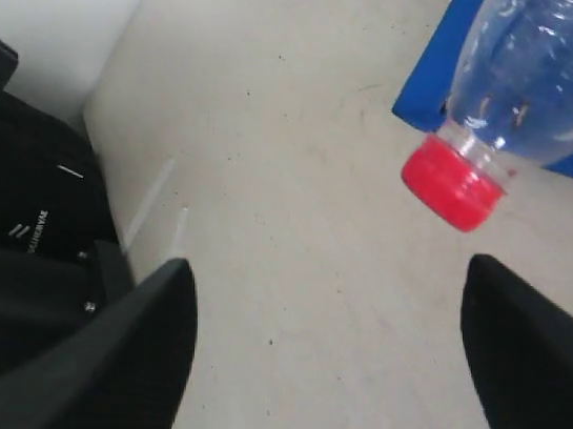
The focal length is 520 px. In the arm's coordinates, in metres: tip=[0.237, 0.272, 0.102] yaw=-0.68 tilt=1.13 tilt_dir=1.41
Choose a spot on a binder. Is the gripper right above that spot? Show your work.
Binder: pixel (428, 92)
Where the gripper would land: (550, 361)
Gap right in the image ≈ -0.025 m
Gap up in the image ≈ 0.124 m
Image right, in the arm's axes = (cos(yaw), sin(yaw)) = (cos(-0.68), sin(-0.68)) = (0.778, -0.629)
Image up, in the arm's axes = (-sin(yaw), cos(yaw)) = (0.629, 0.778)
Move = gap right × image right + gap up × image up = -0.025 × (0.778, -0.629) + 0.124 × (0.629, 0.778) = (0.059, 0.112) m
Goal = tip + move = (0.237, 0.272) + (0.059, 0.112) = (0.296, 0.384) m
Distance to move = √(0.059² + 0.112²) = 0.127 m
Lined up (within 0.02 m)? 0.127 ≥ 0.02, so no
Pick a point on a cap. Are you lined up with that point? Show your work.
Cap: pixel (451, 182)
Where the gripper would land: (550, 361)
Gap right in the image ≈ 0.009 m, ignoring height (the point only appears left of the landing spot because of the viewpoint)
Gap up in the image ≈ 0.042 m
Image right, in the arm's axes = (cos(yaw), sin(yaw)) = (cos(-0.68), sin(-0.68)) = (0.778, -0.629)
Image up, in the arm's axes = (-sin(yaw), cos(yaw)) = (0.629, 0.778)
Move = gap right × image right + gap up × image up = 0.009 × (0.778, -0.629) + 0.042 × (0.629, 0.778) = (0.033, 0.027) m
Goal = tip + move = (0.237, 0.272) + (0.033, 0.027) = (0.270, 0.299) m
Distance to move = √(0.033² + 0.027²) = 0.043 m
Lined up (within 0.02 m)? 0.043 ≥ 0.02, so no
